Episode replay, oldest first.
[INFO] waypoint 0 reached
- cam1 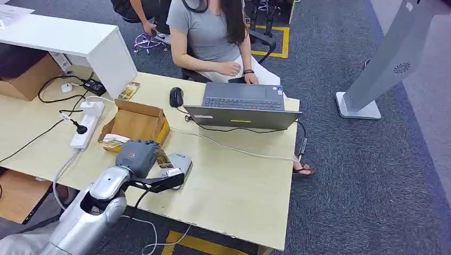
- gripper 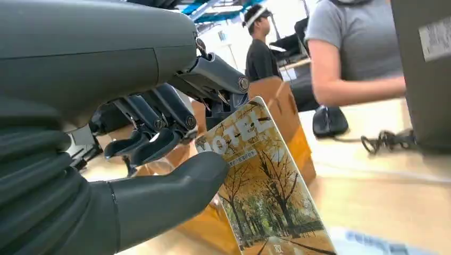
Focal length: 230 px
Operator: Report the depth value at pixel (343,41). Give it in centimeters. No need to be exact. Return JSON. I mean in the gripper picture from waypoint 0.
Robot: {"answer_cm": 61}
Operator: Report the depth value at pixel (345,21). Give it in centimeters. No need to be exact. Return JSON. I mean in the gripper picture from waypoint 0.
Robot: {"answer_cm": 59}
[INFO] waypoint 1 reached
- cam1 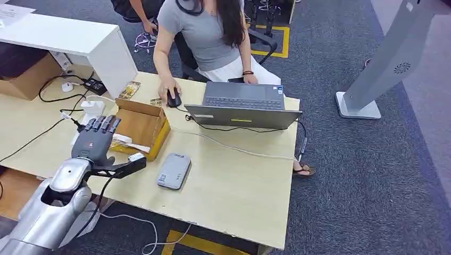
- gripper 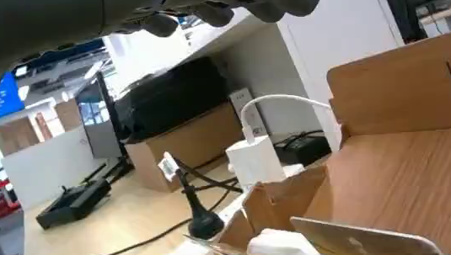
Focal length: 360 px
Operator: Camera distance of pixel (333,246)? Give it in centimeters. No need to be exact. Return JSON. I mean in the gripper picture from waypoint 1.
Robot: {"answer_cm": 12}
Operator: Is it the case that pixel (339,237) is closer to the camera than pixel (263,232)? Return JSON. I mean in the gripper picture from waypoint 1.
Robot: {"answer": true}
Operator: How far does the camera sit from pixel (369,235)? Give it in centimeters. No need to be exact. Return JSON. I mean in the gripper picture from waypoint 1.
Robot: {"answer_cm": 10}
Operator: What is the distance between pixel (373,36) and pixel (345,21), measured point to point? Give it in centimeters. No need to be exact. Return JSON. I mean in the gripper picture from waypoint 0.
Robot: {"answer_cm": 8}
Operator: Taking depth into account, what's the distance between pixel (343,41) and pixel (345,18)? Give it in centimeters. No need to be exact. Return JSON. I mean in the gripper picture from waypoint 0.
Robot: {"answer_cm": 5}
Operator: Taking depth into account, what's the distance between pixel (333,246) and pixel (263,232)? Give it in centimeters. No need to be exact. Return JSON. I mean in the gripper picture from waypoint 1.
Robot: {"answer_cm": 14}
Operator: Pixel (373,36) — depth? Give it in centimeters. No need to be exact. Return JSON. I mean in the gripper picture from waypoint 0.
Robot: {"answer_cm": 57}
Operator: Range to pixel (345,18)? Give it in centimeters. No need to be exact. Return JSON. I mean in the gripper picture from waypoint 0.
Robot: {"answer_cm": 59}
